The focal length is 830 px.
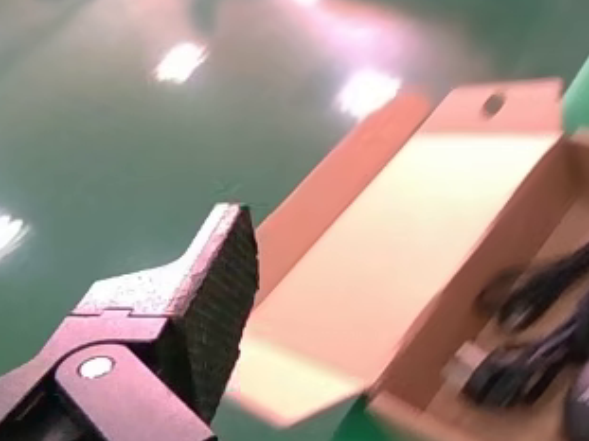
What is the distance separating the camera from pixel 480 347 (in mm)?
531

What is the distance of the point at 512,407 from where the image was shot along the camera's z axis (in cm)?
49.7

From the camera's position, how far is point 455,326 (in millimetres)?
529

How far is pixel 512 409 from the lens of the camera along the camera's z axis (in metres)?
0.50

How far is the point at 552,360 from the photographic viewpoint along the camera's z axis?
1.608 ft

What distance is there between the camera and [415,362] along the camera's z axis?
0.52m

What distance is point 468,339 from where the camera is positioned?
1.756ft

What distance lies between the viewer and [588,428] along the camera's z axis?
0.44m

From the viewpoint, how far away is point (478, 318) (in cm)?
53.6
